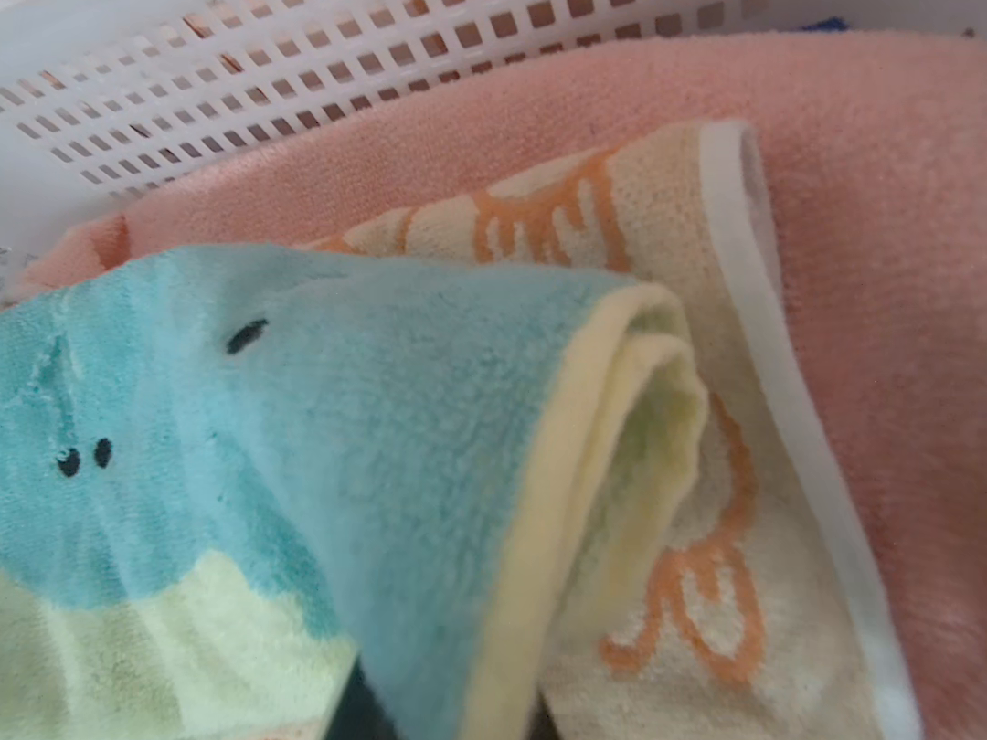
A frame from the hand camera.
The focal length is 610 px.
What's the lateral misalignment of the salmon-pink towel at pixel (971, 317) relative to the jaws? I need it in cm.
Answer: right: 8.0 centimetres
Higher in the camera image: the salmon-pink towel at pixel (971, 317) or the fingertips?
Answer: the salmon-pink towel at pixel (971, 317)
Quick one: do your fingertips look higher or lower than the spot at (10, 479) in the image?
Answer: lower
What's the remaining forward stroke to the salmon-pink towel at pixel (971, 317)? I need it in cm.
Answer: 1.7 centimetres
